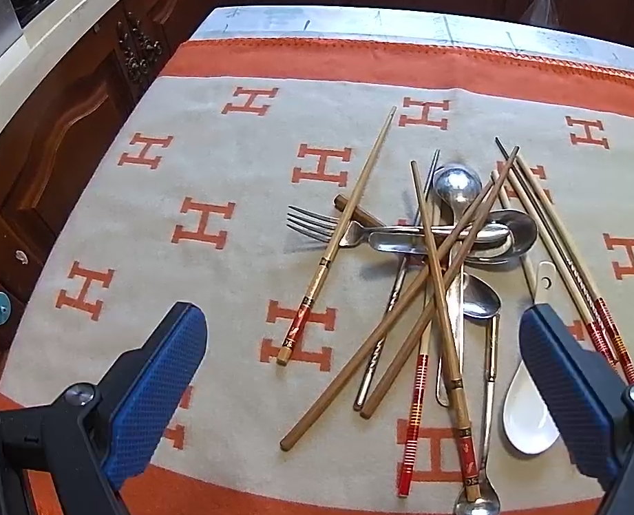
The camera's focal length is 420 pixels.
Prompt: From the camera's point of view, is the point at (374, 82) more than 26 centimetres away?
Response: Yes

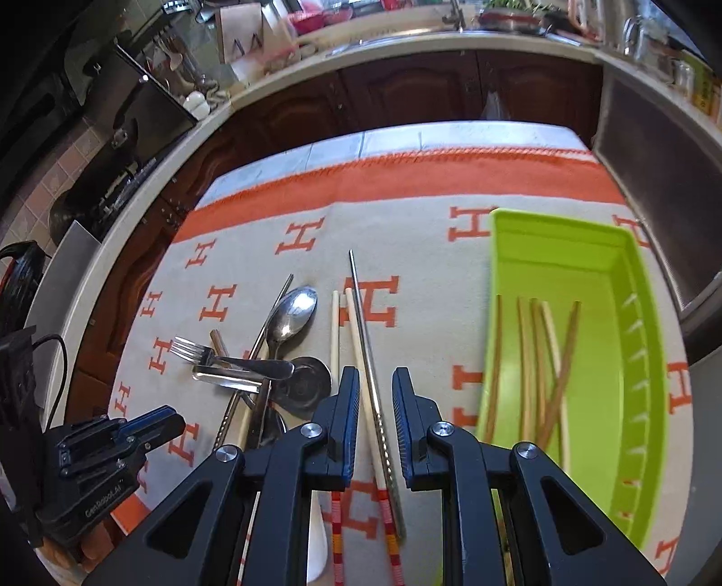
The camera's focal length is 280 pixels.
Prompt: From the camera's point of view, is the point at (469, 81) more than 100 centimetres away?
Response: No

